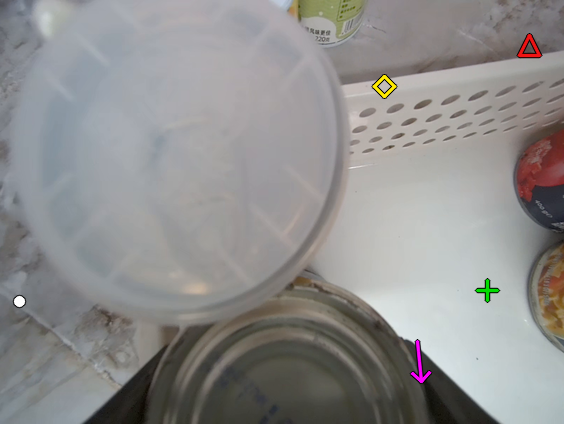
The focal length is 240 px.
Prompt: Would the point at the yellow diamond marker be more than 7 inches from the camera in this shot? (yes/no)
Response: no

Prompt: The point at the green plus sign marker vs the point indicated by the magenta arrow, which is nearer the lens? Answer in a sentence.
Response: The point indicated by the magenta arrow is closest.

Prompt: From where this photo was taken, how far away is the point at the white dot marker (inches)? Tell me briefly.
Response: Close to 7.1 inches.

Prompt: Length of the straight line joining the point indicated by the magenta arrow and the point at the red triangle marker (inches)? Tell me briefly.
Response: approx 10.8 inches

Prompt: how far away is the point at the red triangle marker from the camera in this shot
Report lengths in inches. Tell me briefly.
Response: Roughly 7.8 inches from the viewpoint.

